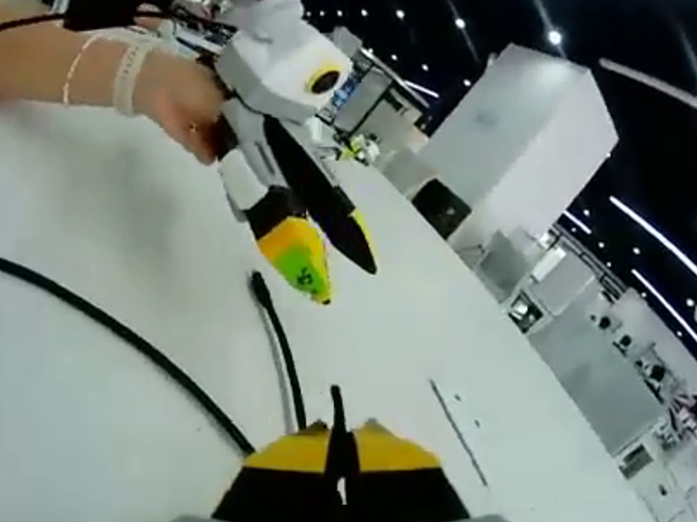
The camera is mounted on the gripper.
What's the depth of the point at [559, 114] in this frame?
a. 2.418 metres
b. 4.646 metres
a
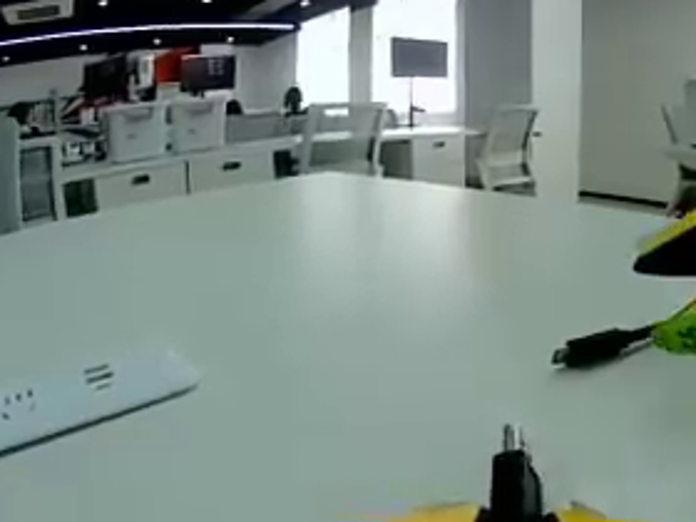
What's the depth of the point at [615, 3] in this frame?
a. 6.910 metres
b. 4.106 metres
b
